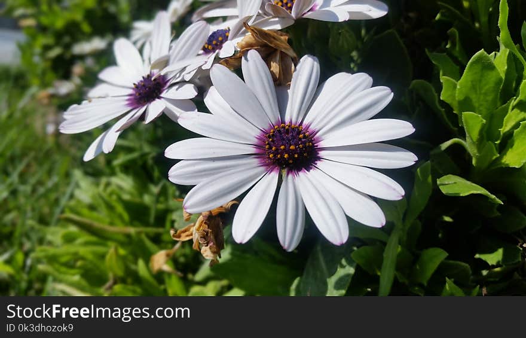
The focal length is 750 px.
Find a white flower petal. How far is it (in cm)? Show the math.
Pixel: (368, 133)
Edges: (318, 143), (411, 125)
Apparent size = sqrt((411 - 318)**2 + (143 - 125)**2) = 95 px
Real size ~ 2.4 cm
Depth = focal length * real size / apparent size = 750 * 2.4 / 95 = 18.9 cm
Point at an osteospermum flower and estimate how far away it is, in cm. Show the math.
Pixel: (290, 151)
Edges: (168, 147), (416, 158)
Apparent size = sqrt((416 - 168)**2 + (158 - 147)**2) = 248 px
Real size ~ 6.5 cm
Depth = focal length * real size / apparent size = 750 * 6.5 / 248 = 19.7 cm
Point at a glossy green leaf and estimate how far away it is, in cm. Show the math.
Pixel: (479, 86)
Edges: (476, 112), (484, 51)
Apparent size = sqrt((484 - 476)**2 + (112 - 51)**2) = 62 px
Real size ~ 1.7 cm
Depth = focal length * real size / apparent size = 750 * 1.7 / 62 = 20.6 cm
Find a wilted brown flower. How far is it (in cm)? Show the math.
Pixel: (268, 52)
Edges: (240, 41), (295, 64)
Apparent size = sqrt((295 - 240)**2 + (64 - 41)**2) = 60 px
Real size ~ 1.6 cm
Depth = focal length * real size / apparent size = 750 * 1.6 / 60 = 20.0 cm
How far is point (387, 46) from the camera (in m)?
0.231
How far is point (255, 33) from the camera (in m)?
0.200
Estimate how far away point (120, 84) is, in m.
0.240
